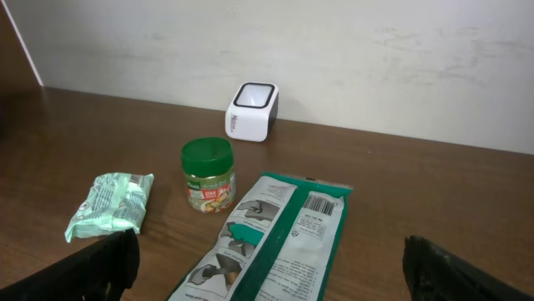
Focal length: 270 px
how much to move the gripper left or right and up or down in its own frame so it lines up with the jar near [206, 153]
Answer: Left 7.4cm, down 7.4cm
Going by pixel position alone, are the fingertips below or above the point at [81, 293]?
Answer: Above
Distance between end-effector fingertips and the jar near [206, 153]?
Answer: Approx. 25.6cm
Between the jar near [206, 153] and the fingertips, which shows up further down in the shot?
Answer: The fingertips
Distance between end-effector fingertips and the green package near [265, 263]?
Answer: Approx. 19.8cm
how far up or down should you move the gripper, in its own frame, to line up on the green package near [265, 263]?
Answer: Down 14.9cm
